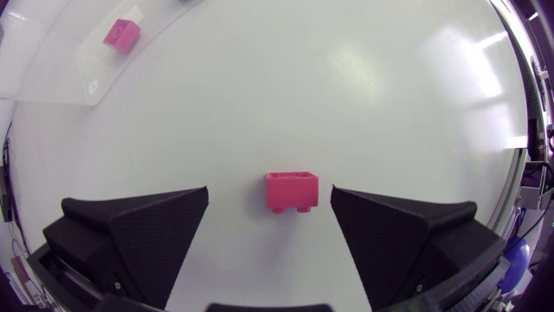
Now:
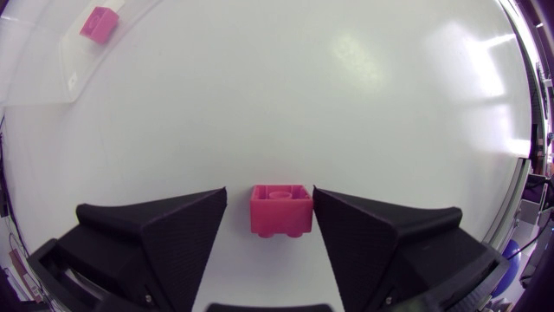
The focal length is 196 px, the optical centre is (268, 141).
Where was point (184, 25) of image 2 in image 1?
[203, 39]
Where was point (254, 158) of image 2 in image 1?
[267, 149]
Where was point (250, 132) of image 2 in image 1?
[263, 127]
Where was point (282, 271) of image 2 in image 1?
[293, 255]
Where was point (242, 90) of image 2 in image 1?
[255, 93]
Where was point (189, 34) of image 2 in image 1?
[207, 47]
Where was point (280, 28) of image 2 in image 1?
[285, 42]
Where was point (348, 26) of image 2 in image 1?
[341, 38]
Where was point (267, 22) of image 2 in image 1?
[274, 37]
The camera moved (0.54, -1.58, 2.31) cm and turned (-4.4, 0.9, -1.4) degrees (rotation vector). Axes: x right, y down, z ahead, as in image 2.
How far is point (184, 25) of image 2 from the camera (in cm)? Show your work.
In image 1: (203, 39)
Lens distortion: too large to triangulate
Depth ≈ 12.2 cm
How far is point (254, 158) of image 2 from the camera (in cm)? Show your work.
In image 1: (267, 149)
Lens distortion: small
Corrected for the turn = (267, 149) rotated by (4.4, -0.9, 1.4) degrees = (264, 134)
Disparity in y = 134 − 158 = -24 px
Pixels from centre = 134 − 141 = -7 px
Depth = (focal length × move down − pixels from centre × move ahead) ÷ disparity = (196 × (-1.58) − (-7) × 2.31) ÷ (-24) = (-309.68 − (-16.17)) ÷ (-24) = -293.51 ÷ (-24) = 12.2 cm
